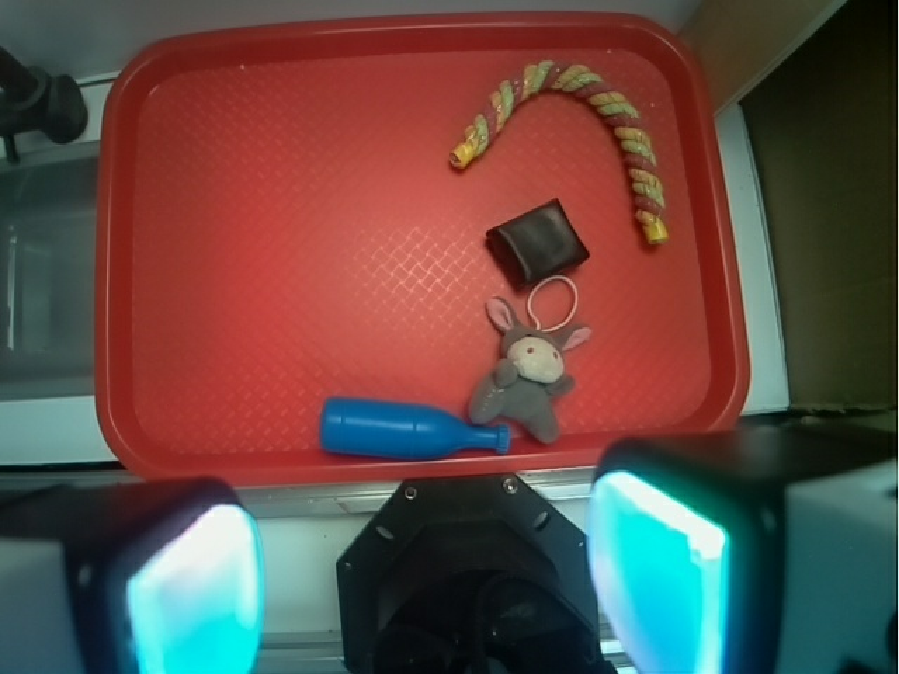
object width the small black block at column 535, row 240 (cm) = 4.9
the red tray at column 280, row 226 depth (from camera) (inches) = 11.8
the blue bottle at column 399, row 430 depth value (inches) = 10.6
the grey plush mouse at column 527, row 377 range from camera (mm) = 265
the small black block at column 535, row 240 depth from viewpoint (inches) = 11.1
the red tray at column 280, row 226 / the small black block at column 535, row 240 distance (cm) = 16.4
